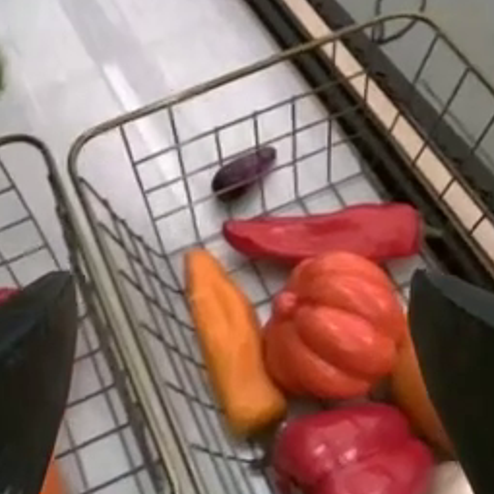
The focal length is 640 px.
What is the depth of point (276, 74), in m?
0.517
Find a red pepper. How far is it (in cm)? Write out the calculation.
Pixel: (353, 462)
Edge pixels: (274, 470), (431, 470)
Apparent size = 431 - 274 = 157 px
Physical size: about 7.6 cm
Depth = focal length * physical size / apparent size = 640 * 7.6 / 157 = 31.0 cm
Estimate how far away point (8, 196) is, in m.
0.479
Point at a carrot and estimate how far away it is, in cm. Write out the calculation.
Pixel: (223, 314)
Edge pixels: (198, 248), (261, 429)
Apparent size = sqrt((261 - 198)^2 + (429 - 248)^2) = 192 px
Physical size: about 11.7 cm
Depth = focal length * physical size / apparent size = 640 * 11.7 / 192 = 39.0 cm
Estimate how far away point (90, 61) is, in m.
0.549
